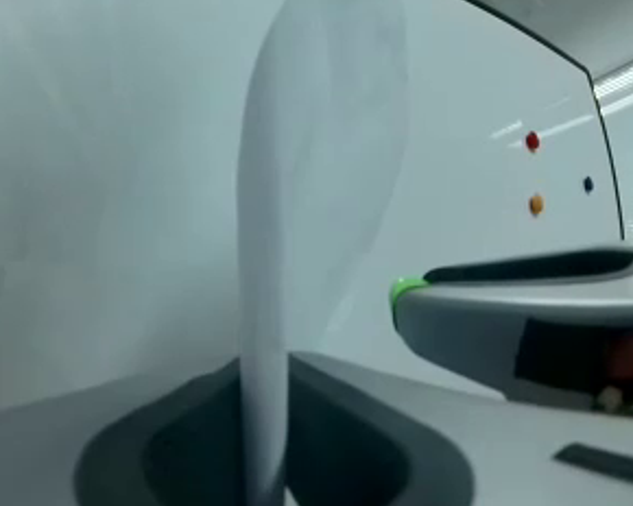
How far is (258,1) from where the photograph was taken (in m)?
0.32

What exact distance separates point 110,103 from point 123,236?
13.2 cm

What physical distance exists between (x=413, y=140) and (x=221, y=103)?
238 mm

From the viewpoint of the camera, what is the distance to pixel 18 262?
0.22m

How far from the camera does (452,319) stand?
11.1 centimetres

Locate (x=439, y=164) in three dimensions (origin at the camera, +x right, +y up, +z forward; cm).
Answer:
(16.1, 10.9, 40.9)

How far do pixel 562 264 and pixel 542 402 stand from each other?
0.211 feet

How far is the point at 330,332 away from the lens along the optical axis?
13.12 inches

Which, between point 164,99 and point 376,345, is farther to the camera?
point 376,345

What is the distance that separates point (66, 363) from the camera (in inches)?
9.20

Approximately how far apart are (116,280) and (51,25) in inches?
11.11

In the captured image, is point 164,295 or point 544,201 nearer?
point 164,295

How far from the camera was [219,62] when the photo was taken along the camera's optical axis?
29.8 centimetres

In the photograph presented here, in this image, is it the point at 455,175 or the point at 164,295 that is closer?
the point at 164,295

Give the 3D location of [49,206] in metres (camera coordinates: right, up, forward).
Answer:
(-0.234, 0.034, 0.231)

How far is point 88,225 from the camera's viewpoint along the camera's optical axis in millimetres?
246

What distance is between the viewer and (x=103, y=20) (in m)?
0.25

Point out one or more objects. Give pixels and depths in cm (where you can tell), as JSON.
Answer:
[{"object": "whiteboard", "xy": [86, 184], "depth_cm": 24.5}, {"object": "sheet", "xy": [311, 160]}]
